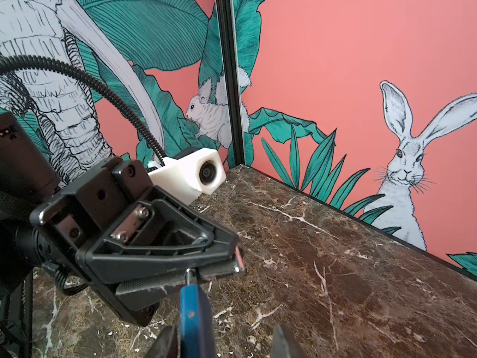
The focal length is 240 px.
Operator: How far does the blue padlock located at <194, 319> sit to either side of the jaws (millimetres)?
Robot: That's 11 mm to the left.
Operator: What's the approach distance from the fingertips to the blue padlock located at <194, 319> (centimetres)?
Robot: The blue padlock located at <194, 319> is 0.7 cm ahead.
